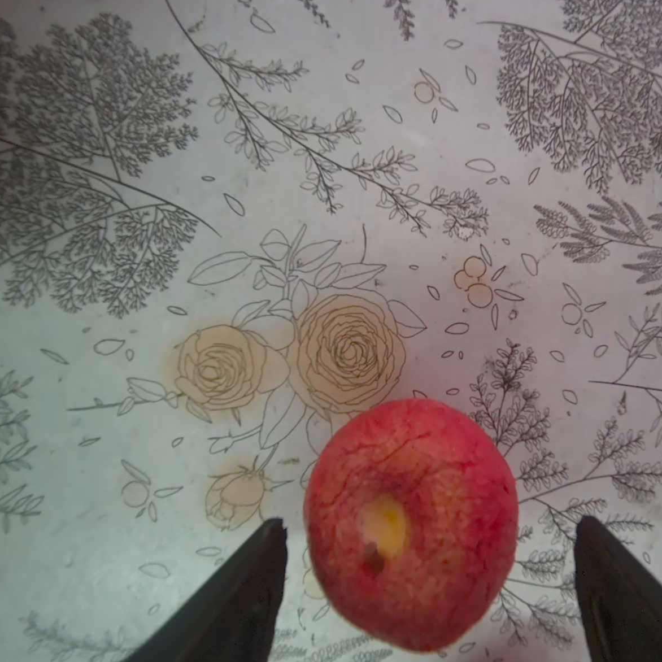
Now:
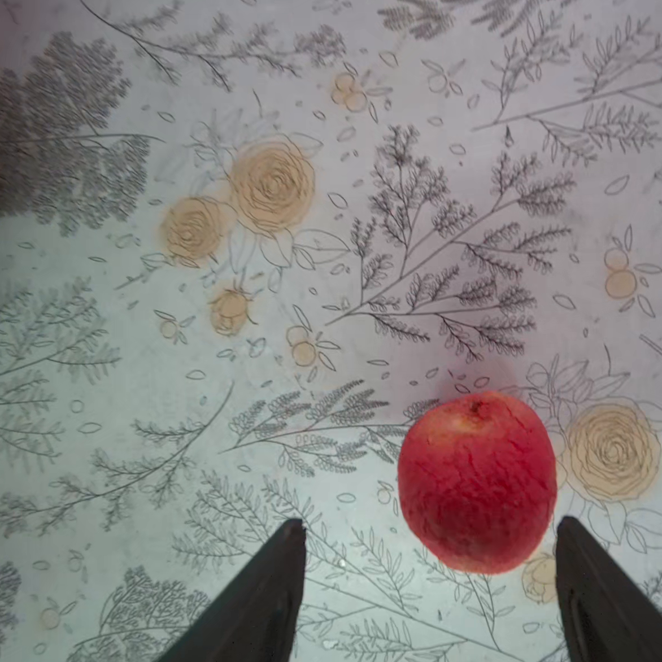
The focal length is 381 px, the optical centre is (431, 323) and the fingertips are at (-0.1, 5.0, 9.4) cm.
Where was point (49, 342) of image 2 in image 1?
out of view
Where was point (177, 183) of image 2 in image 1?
[219, 299]
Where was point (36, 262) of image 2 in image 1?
out of view
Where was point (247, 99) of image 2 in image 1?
[351, 232]
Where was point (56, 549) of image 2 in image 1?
out of view
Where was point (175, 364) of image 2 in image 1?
[128, 546]
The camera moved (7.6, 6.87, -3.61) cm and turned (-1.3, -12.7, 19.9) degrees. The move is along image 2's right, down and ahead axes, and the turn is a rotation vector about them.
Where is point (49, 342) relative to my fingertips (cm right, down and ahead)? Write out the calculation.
In image 1: out of view, so can't triangulate
Depth ≈ 17.6 cm
Right of the camera = (x - centre x) * depth / focal length = (49 - 431) * 17.6 / 381 = -17.6 cm
Down from the camera = (y - centre y) * depth / focal length = (342 - 323) * 17.6 / 381 = 0.9 cm
From the fingertips = (right, down, depth) - fingertips = (-17.6, 0.9, 17.6) - (-0.1, 5.0, 9.4) = (-17.5, -4.1, 8.2) cm
Would closing now pinch that exact spot? no
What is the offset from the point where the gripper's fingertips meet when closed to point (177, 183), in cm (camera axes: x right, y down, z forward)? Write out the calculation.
In image 1: (219, 299)
Lens distortion: small
With the camera's turn undone = (219, 299) rotated by (1.3, 12.7, -19.9) degrees = (320, 346)
Disparity in y = 346 - 183 = 163 px
Pixels from centre = 346 - 323 = 23 px
Depth = (focal length * move down - pixels from centre * move ahead) / disparity = (381 * 6.87 - 23 * (-3.61)) / 163 = (2617.47 - (-83.03)) / 163 = 2700.5 / 163 = 16.6 cm
Right of the camera ≈ -11.1 cm
Down from the camera ≈ -5.7 cm
From the fingertips = (right, down, depth) - fingertips = (-11.1, -5.7, 16.6) - (-0.1, 5.0, 9.4) = (-11.0, -10.7, 7.2) cm
Would closing now pinch that exact spot? no
